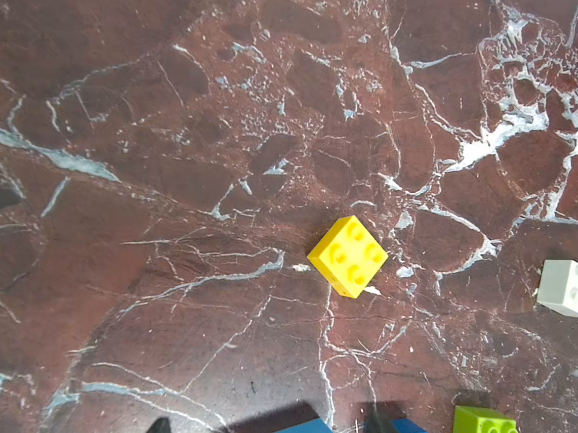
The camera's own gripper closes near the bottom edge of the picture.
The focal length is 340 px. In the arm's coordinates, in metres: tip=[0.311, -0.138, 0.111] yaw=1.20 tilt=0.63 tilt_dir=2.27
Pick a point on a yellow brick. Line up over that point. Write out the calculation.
Yellow brick: pixel (349, 257)
Where the gripper would land: (211, 349)
Gap right in the picture ≈ 0.072 m
Gap up in the picture ≈ 0.047 m
Picture right, in the arm's axes = (cos(yaw), sin(yaw)) = (cos(1.20), sin(1.20)) = (0.362, 0.932)
Picture up, in the arm's axes = (-sin(yaw), cos(yaw)) = (-0.932, 0.362)
Move = gap right × picture right + gap up × picture up = 0.072 × (0.362, 0.932) + 0.047 × (-0.932, 0.362) = (-0.018, 0.084) m
New position = tip + move = (0.311, -0.138) + (-0.018, 0.084) = (0.293, -0.054) m
Length of the move = √((-0.018)² + 0.084²) = 0.086 m
Lined up before moving (within 0.02 m)? 0.086 ≥ 0.02, so no
